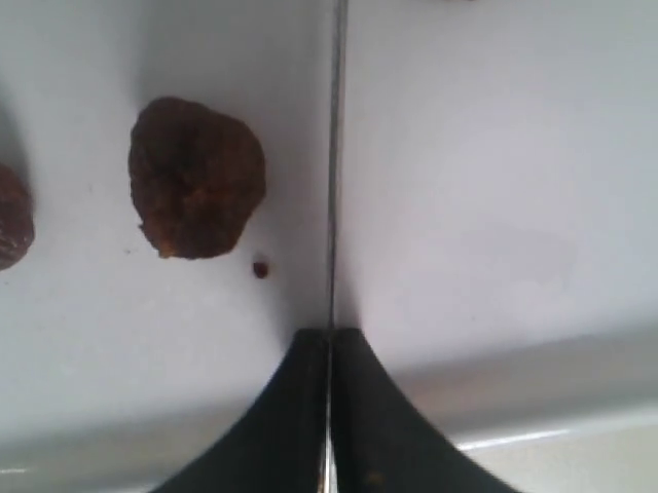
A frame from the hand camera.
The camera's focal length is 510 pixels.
Question: How far off is the surface at x=81, y=99 from whoever took this picture?
A. 182 mm
B. 109 mm
Answer: B. 109 mm

Question: How far off is the surface at x=250, y=72 from whoever took this picture?
A. 203 mm
B. 104 mm
Answer: B. 104 mm

Question: How far off is the surface at x=271, y=216 from whoever took this picture?
A. 113 mm
B. 77 mm
Answer: A. 113 mm

Question: How far off is the surface at x=78, y=65 from whoever took this picture?
A. 233 mm
B. 107 mm
Answer: B. 107 mm

Question: How far off is the surface at x=301, y=252 from whoever took this picture?
A. 175 mm
B. 115 mm
Answer: B. 115 mm

